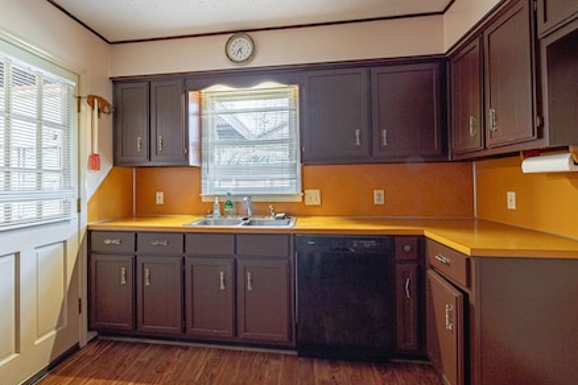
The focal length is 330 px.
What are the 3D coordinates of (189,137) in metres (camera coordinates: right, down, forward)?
(-0.85, -0.47, 2.69)

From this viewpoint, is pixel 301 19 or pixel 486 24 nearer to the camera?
pixel 486 24

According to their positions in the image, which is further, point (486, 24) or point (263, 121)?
point (263, 121)

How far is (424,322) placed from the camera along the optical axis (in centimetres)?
224

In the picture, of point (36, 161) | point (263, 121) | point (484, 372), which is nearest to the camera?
point (484, 372)

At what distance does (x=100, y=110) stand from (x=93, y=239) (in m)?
1.02

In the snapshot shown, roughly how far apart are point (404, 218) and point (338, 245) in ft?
2.66

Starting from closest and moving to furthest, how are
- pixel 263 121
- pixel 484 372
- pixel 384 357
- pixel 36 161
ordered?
pixel 484 372 → pixel 36 161 → pixel 384 357 → pixel 263 121

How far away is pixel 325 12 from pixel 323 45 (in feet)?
0.78

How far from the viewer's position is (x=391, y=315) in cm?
225

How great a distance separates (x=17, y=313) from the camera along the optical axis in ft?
6.07

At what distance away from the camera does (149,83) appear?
2689 mm

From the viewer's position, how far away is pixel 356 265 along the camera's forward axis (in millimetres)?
2244

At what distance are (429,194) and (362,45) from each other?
1.30m

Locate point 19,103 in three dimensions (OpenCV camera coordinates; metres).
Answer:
(-1.60, -0.53, 1.81)

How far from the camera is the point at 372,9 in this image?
2.38 metres

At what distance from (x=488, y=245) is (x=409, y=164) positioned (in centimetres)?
124

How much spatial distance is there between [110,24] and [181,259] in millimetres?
1872

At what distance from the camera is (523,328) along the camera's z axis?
5.24 feet

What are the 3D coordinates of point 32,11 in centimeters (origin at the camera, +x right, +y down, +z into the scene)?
(-160, -113, 188)

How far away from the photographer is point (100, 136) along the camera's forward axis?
255 centimetres

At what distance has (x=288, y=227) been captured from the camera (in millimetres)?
2318

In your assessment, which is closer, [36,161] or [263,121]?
[36,161]
